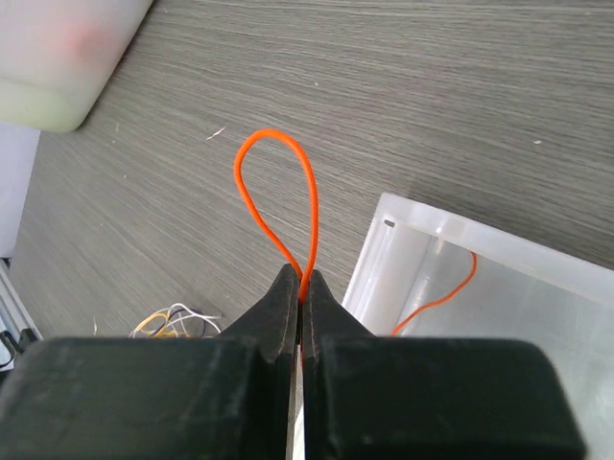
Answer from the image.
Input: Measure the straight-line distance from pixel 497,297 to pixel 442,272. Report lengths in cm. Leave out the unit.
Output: 3.1
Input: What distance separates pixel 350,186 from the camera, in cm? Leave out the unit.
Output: 25.5
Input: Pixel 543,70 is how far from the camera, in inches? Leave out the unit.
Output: 7.5
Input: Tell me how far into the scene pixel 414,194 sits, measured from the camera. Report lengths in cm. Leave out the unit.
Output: 22.8
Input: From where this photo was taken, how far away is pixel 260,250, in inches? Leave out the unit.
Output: 11.8
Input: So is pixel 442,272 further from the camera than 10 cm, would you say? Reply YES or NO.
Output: YES
